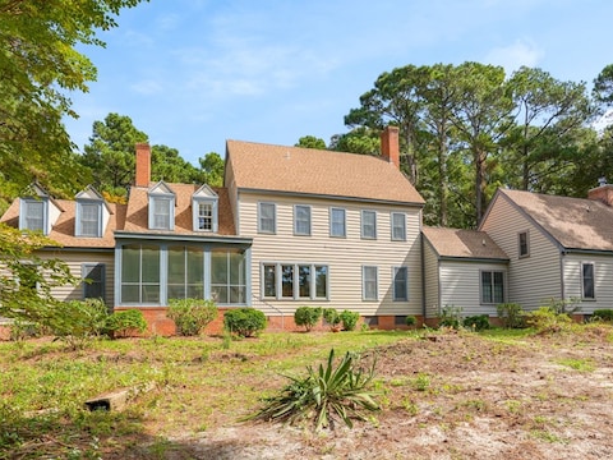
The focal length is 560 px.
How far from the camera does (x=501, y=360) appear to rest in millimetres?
10071

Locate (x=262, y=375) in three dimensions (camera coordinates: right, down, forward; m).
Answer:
(-0.84, 2.77, 10.74)

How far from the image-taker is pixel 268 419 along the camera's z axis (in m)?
7.18

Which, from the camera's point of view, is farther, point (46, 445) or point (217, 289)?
point (217, 289)

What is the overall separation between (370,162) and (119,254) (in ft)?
43.3

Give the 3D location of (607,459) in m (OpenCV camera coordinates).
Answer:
(2.98, 2.27, 5.45)

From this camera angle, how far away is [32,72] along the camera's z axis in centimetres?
654

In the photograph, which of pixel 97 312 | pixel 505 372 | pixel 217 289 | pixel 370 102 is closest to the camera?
pixel 505 372

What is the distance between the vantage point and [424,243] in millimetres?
25608

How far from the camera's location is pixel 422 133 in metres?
37.8

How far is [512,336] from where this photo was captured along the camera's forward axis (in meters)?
16.1

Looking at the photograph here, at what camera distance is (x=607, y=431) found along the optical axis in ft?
20.1

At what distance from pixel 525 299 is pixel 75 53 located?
71.8ft

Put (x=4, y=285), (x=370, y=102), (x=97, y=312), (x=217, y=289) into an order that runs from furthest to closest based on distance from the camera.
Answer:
(x=370, y=102), (x=217, y=289), (x=97, y=312), (x=4, y=285)

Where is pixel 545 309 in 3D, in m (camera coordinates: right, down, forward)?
(7.46, 2.48, 17.17)

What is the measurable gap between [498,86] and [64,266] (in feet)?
113

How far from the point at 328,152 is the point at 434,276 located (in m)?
8.15

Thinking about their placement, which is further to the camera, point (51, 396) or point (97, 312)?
point (97, 312)

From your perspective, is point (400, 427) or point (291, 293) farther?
point (291, 293)

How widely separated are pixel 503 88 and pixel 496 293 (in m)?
16.7

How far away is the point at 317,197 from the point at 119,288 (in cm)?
890

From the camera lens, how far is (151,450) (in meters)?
6.28

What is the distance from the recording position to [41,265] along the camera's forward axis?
6.48m
